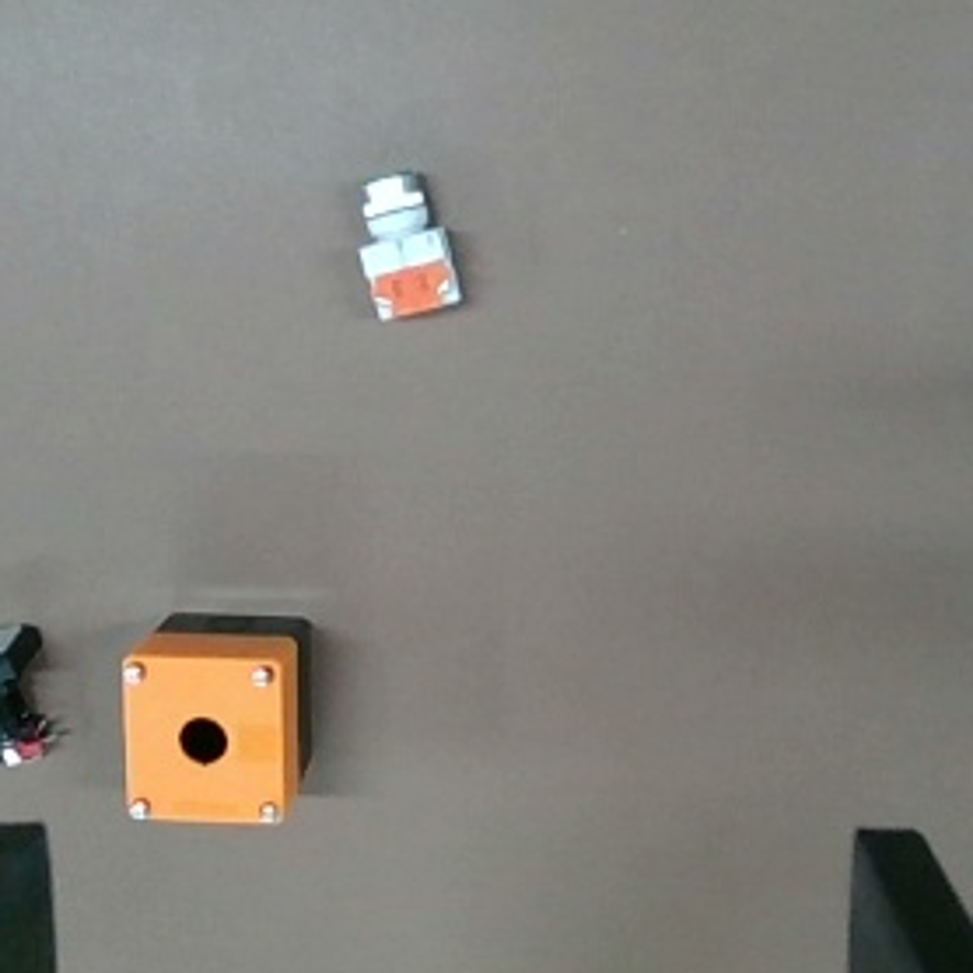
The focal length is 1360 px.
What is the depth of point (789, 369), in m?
0.63
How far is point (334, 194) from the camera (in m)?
0.62
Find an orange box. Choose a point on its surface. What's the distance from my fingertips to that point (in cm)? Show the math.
Where the fingertips would meet: pixel (450, 905), depth ≈ 16.4 cm
Orange box: pixel (218, 743), depth ≈ 61.0 cm
Ahead = object depth - fingertip depth = 61.0 - 16.4 = 44.6 cm
Right of the fingertips ≈ -13.3 cm
Down from the fingertips ≈ 9.6 cm
Straight-line distance = sqrt(ahead^2 + right^2 + down^2) = sqrt(44.6^2 + (-13.3)^2 + 9.6^2) = 47.5 cm
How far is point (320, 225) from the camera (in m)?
0.63
